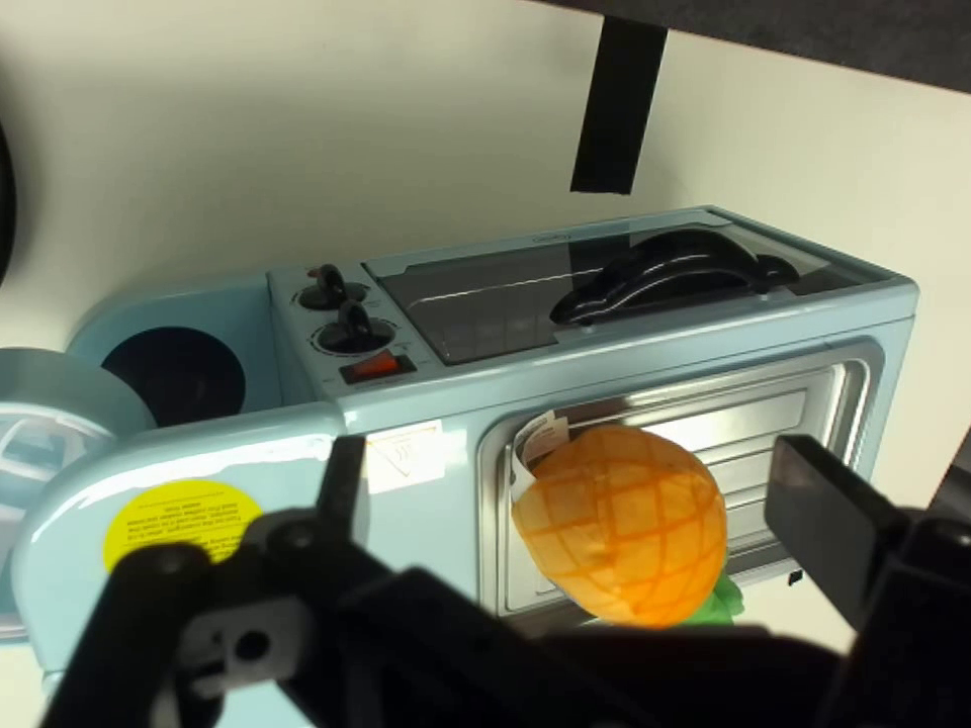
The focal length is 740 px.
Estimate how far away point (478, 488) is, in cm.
33.6
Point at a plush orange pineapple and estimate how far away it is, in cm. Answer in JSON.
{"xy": [618, 512], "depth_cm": 30.5}
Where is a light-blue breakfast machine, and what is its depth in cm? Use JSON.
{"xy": [682, 325], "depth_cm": 34.1}
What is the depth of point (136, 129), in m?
0.428
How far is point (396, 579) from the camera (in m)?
0.097
